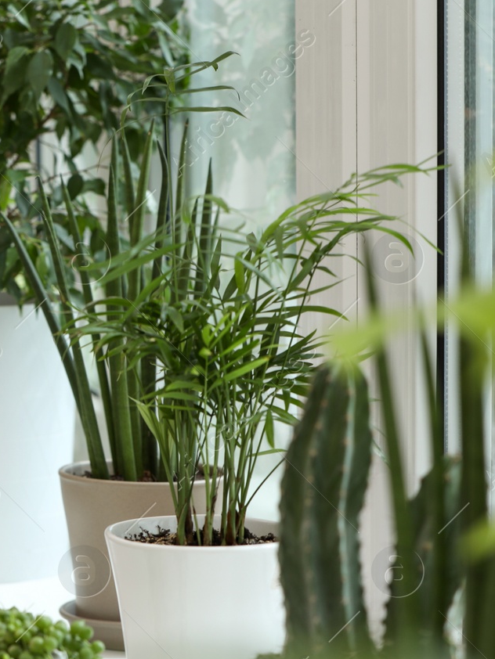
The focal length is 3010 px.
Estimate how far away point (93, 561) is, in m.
2.07
